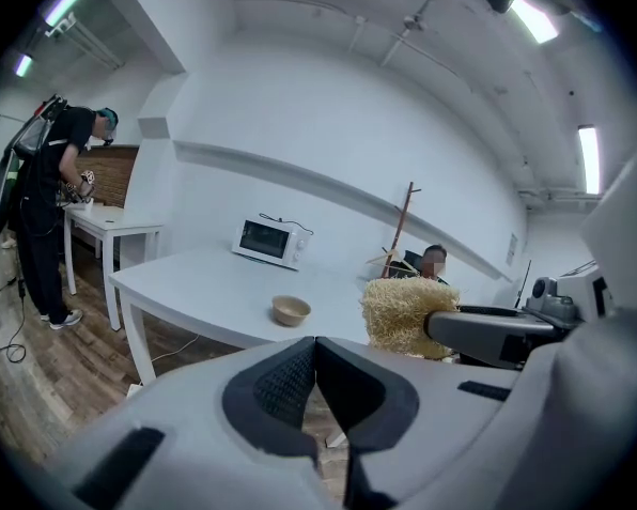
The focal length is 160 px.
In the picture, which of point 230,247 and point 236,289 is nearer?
point 236,289

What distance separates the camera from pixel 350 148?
122.4cm

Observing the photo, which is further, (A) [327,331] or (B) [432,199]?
(B) [432,199]

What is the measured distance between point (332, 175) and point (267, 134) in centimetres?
64.3

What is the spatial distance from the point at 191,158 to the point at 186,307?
5.262ft

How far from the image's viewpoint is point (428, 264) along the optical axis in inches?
47.54

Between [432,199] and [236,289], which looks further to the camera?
[432,199]

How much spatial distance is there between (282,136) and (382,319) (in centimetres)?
147.4

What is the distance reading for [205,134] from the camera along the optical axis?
1017 millimetres

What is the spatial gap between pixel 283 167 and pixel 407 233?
135.5cm

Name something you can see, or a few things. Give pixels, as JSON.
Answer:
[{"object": "bowl", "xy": [291, 309]}]

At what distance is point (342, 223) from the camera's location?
4.753ft

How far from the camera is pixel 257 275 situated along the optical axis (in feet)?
2.330

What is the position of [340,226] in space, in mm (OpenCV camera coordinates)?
(200, -264, 1450)

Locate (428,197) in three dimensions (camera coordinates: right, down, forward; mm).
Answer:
(1092, -580, 1394)

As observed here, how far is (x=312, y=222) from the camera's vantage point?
1.414m

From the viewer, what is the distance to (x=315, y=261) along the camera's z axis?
57.95 inches

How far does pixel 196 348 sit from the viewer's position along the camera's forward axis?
0.893m
